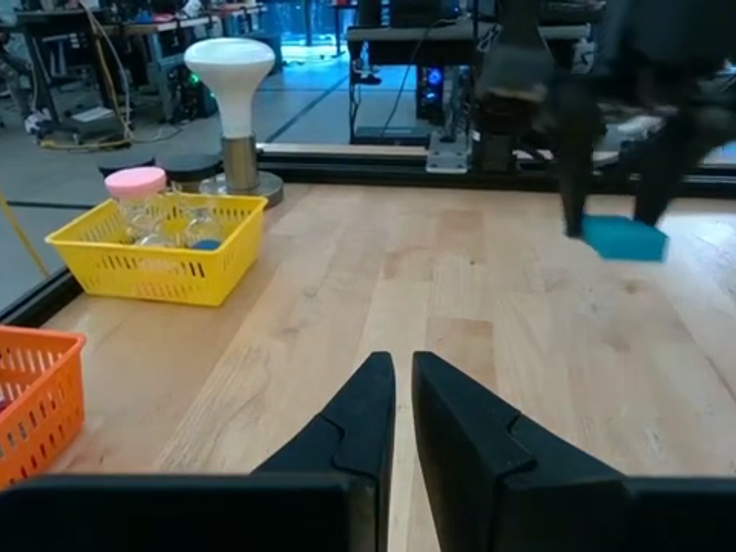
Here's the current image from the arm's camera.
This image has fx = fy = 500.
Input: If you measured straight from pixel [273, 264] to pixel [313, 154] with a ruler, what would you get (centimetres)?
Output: 28.8 cm
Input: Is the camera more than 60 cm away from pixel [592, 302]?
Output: no
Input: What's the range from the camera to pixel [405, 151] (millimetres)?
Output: 705 mm
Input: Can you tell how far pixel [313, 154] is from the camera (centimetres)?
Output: 70.0 cm
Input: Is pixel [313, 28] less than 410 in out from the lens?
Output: yes
